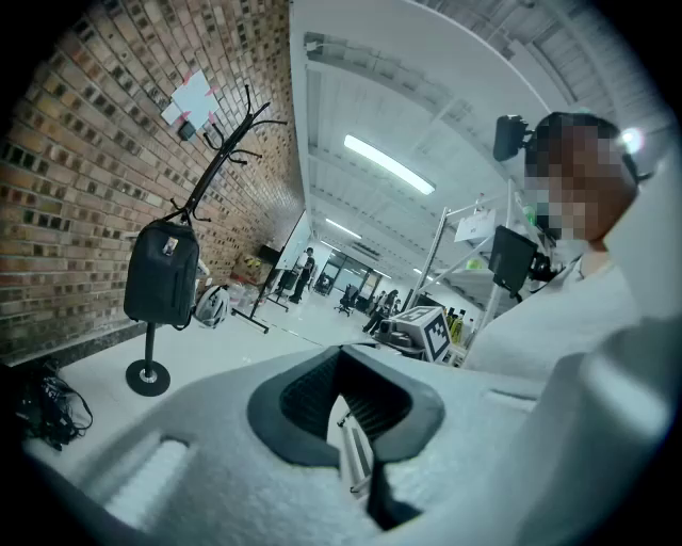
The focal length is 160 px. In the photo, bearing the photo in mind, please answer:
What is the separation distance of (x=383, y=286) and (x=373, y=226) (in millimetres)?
1820

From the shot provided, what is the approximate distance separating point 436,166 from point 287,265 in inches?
103.39

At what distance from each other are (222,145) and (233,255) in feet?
5.315

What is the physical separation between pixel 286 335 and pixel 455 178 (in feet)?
10.843

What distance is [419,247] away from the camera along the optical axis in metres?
4.404

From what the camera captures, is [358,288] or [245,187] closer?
[245,187]

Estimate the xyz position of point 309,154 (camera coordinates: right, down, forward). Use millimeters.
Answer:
(-556, -2038, 2408)

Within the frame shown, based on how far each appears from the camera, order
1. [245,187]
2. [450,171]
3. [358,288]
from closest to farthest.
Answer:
1. [245,187]
2. [450,171]
3. [358,288]

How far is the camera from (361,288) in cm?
467.0

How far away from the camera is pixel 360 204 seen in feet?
12.380

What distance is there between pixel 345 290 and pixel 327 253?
1.213 m

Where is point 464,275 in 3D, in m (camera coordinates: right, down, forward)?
(0.760, 0.028, 0.857)

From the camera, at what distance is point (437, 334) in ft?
0.682

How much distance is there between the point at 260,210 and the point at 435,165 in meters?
2.449

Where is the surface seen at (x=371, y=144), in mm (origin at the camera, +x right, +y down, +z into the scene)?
(326, -1390, 1481)

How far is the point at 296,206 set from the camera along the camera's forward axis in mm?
3464

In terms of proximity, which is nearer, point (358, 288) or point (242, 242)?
point (242, 242)

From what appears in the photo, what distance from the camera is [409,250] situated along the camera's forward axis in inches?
176.60

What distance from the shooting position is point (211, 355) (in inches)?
42.78

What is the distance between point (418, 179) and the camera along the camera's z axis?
1.629 meters

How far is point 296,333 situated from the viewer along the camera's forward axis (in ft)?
8.153

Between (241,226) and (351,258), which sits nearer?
(241,226)

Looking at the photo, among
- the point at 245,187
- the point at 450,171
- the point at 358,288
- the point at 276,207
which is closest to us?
the point at 245,187
